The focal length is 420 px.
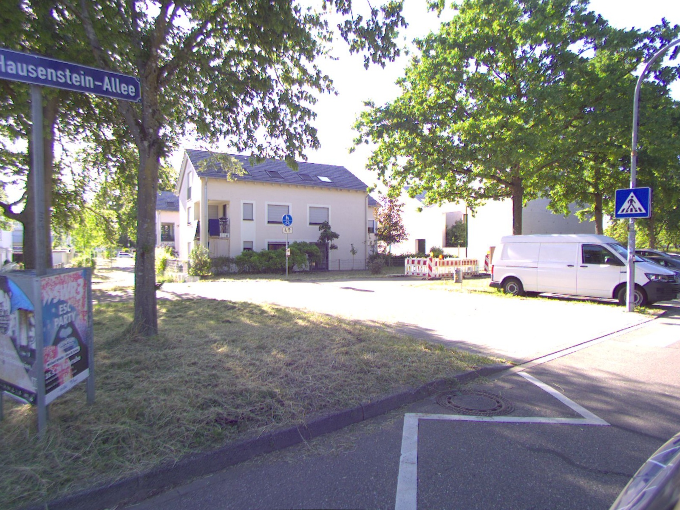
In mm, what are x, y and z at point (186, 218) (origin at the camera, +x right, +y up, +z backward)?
(-13170, 3024, -35546)

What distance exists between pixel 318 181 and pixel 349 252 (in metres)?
6.54

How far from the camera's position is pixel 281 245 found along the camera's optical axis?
34214mm

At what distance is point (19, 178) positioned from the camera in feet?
51.0

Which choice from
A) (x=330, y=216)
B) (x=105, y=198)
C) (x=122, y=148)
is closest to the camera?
(x=122, y=148)

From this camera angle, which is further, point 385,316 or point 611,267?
point 611,267

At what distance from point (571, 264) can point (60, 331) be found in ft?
44.1

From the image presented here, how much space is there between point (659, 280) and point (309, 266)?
25.7 m

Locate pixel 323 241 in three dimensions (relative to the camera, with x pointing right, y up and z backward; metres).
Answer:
(-1.35, 1.05, -32.77)

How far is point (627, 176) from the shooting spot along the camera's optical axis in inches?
1075

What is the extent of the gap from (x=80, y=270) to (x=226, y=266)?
94.8 ft

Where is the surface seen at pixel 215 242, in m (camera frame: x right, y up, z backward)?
(-9.31, 0.93, -31.10)

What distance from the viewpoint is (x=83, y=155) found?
18.5 meters

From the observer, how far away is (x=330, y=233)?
3246 centimetres

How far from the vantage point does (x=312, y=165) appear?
1531 inches

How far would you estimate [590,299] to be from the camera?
1266 cm

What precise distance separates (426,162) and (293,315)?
12.3 metres

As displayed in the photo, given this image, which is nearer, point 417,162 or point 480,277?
point 417,162

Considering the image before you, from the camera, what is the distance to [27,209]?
13.4 meters

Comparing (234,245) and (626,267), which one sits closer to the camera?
(626,267)

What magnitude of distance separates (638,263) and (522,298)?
121 inches

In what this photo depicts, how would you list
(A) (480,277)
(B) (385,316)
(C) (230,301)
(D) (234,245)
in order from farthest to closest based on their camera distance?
(D) (234,245) → (A) (480,277) → (C) (230,301) → (B) (385,316)

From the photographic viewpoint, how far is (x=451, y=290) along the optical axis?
15700mm
